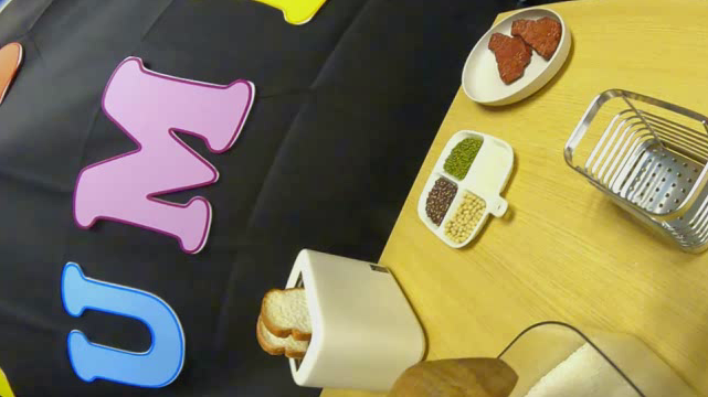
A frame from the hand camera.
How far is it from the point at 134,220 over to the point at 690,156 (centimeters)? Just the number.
80.3

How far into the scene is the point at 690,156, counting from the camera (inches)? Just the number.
6.9

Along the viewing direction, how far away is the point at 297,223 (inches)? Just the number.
27.2

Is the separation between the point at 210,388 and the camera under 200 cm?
yes

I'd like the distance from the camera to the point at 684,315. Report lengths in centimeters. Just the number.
15.4

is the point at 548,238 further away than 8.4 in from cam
yes

